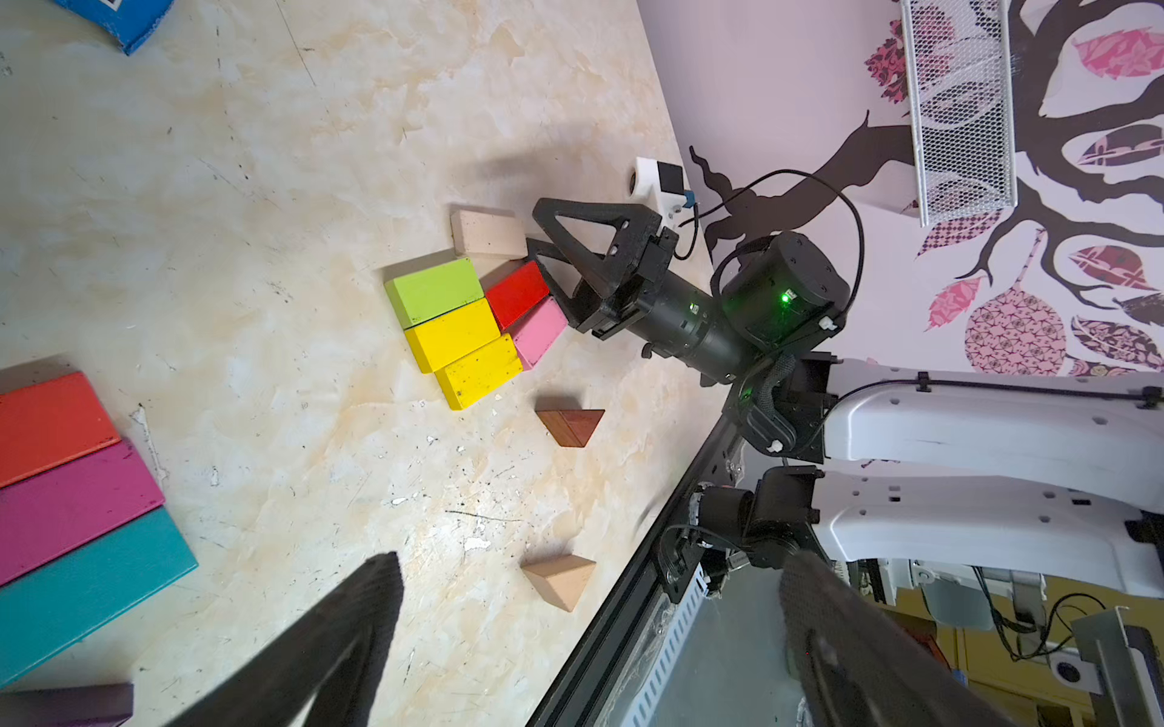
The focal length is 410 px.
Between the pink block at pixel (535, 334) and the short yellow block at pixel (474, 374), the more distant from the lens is the pink block.
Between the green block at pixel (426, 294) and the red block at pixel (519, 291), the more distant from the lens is the red block.
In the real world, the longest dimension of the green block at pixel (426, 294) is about 6 centimeters.
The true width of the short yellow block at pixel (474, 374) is 3 centimeters.
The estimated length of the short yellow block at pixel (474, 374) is 6 centimeters.
